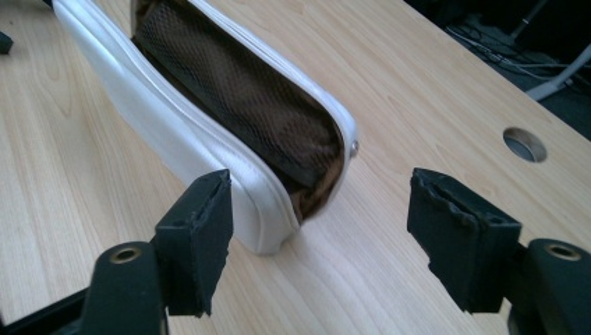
Query: Is it the pouch at <209, 119> or pixel <353, 101> that's farther from the camera? Reply in plain English.
Result: That would be pixel <353, 101>.
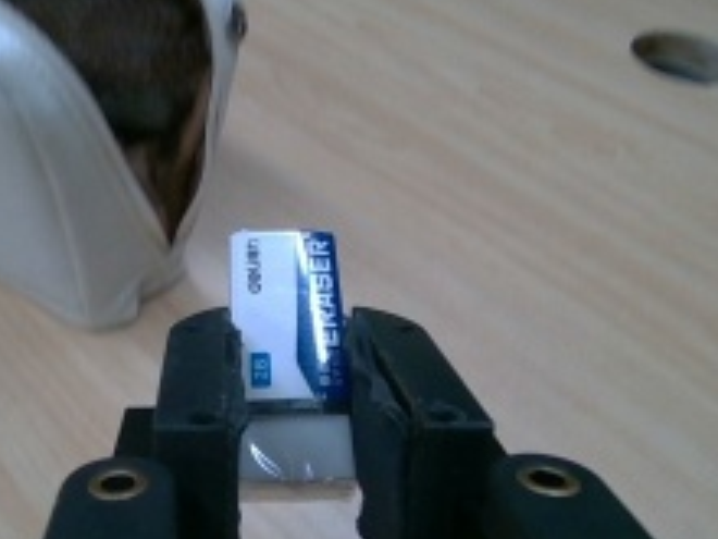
Query: Is it pixel <145, 351> or pixel <357, 465> that's farther from the camera? Reply in plain English.
Result: That would be pixel <145, 351>.
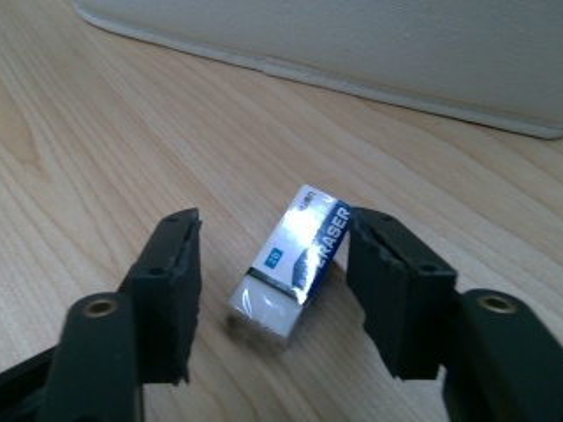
Query: Is it the small eraser at <291, 264> or pixel <301, 62> that's farther from the camera? Reply in plain English.
Result: That would be pixel <301, 62>.
